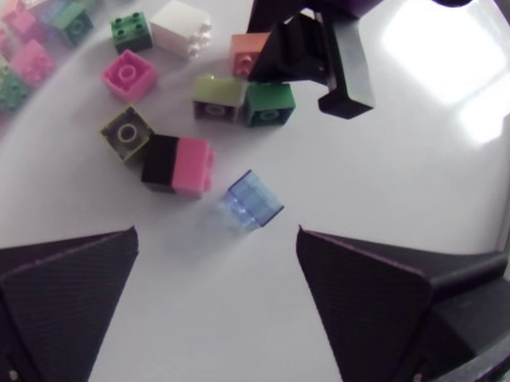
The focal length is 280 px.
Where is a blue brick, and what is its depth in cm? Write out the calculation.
Pixel: (251, 197)
Edge pixels: (232, 185), (265, 223)
Size in the image = sqrt((265 - 232)^2 + (223 - 185)^2) = 50 px
Real size: about 3.0 cm
Depth = focal length * real size / size in the image = 280 * 3.0 / 50 = 16.8 cm
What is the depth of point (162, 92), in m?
0.22
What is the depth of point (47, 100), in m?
0.21
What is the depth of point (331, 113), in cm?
12.1
